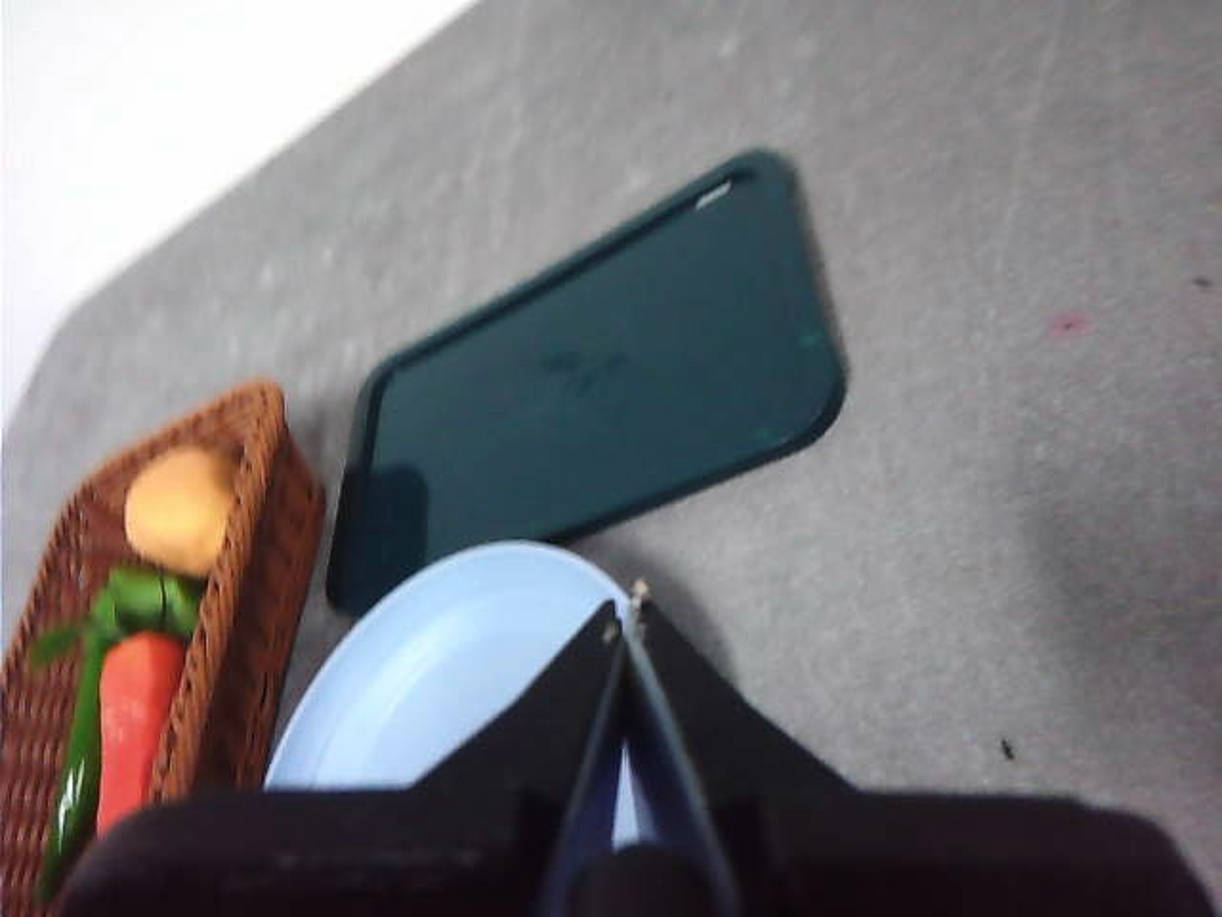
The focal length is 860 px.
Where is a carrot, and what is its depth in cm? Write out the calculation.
Location: (142, 667)
Edges: (97, 831), (152, 632)
Span in pixels = sqrt((152 - 97)^2 + (831 - 632)^2) = 206 px
Real span ≈ 9.2 cm
Distance from the camera = focal length * real span / span in pixels = 860 * 9.2 / 206 = 38.4 cm
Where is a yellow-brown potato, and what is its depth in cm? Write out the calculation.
Location: (180, 497)
Edges: (163, 566), (192, 447)
Span in pixels = sqrt((192 - 163)^2 + (566 - 447)^2) = 122 px
Real span ≈ 6.3 cm
Distance from the camera = focal length * real span / span in pixels = 860 * 6.3 / 122 = 44.4 cm
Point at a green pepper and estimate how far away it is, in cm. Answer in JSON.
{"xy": [73, 812], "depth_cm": 40.9}
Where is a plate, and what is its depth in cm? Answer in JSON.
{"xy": [451, 648], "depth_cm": 36.0}
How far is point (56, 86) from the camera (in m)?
0.767
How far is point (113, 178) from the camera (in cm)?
85.1
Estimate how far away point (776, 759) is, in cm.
8.5
